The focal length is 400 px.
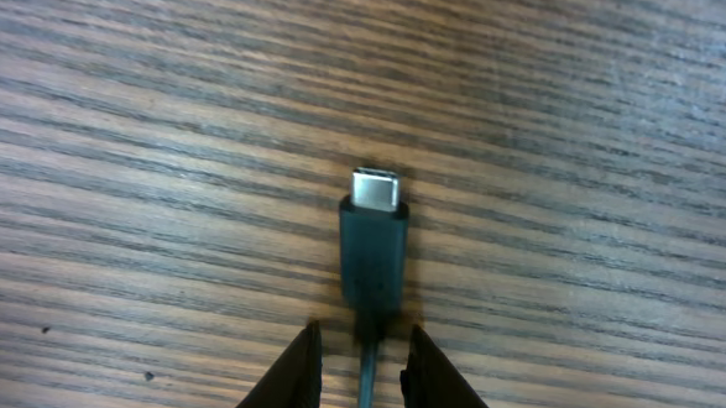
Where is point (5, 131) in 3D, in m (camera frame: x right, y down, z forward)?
(-0.062, -0.013, 0.069)

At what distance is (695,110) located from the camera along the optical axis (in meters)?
0.06

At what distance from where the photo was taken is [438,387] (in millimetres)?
65

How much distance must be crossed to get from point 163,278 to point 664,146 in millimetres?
100

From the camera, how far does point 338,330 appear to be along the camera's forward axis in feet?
0.31

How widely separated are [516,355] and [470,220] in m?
0.04

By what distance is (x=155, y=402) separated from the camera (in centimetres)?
11.4

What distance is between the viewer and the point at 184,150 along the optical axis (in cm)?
7.0

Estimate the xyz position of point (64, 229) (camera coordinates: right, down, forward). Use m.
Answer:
(-0.060, 0.005, 0.081)

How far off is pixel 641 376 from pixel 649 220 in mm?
51

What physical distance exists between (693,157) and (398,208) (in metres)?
0.05

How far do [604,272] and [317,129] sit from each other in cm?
6.5

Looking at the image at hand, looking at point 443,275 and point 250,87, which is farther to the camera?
point 443,275

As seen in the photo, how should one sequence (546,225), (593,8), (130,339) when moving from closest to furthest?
(593,8) → (546,225) → (130,339)

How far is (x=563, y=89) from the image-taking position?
2.45 inches

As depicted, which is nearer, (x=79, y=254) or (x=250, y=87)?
(x=250, y=87)

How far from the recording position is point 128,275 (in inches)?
3.43

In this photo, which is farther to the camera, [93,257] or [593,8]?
[93,257]

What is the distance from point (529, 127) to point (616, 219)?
27 millimetres

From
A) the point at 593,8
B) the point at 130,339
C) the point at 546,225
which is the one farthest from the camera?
the point at 130,339

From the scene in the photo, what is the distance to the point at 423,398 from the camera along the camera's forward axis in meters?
0.07

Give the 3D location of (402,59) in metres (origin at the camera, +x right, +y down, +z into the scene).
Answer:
(0.006, -0.022, 0.061)

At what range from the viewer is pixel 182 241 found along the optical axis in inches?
3.20
